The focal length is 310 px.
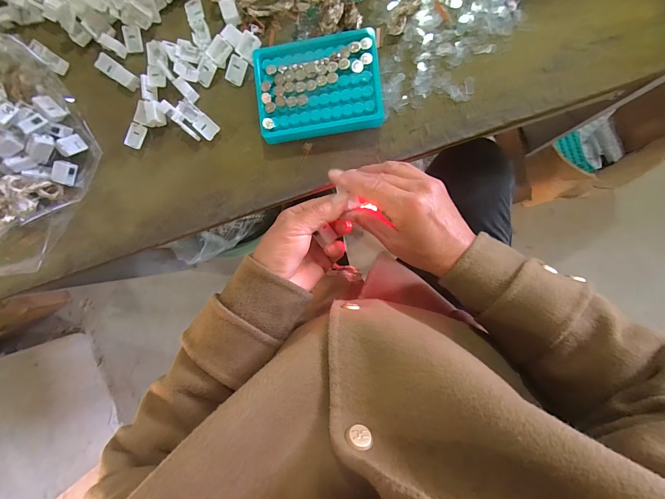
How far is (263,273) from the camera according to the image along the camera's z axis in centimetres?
27.3

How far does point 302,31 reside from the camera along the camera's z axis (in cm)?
33.7

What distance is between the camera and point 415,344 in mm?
210

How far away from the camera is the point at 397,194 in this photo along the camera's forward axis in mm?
260

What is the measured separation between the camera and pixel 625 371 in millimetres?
234

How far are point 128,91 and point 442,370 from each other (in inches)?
17.51

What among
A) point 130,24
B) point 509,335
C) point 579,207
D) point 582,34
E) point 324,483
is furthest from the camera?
point 579,207

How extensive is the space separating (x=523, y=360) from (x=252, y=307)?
244mm

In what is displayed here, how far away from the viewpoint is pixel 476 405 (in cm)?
16.9

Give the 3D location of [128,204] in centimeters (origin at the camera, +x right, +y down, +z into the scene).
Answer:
(-24.5, -5.4, 37.6)

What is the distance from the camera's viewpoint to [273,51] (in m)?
0.337

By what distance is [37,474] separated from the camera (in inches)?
33.79

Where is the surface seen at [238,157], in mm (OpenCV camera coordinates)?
(-109, -106, 361)

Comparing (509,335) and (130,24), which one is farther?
(130,24)

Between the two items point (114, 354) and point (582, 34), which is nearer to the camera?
point (582, 34)

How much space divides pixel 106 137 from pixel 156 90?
0.083 m

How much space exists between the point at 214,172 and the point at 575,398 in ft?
1.348

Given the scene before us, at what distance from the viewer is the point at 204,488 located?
168mm

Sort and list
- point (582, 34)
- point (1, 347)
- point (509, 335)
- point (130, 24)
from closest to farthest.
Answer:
1. point (509, 335)
2. point (582, 34)
3. point (130, 24)
4. point (1, 347)

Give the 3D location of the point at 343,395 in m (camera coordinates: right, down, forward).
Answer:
(0.008, 0.098, 0.211)

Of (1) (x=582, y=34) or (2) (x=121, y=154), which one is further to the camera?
(2) (x=121, y=154)

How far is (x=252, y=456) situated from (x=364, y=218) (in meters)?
0.201

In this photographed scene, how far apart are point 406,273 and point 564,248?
867 mm
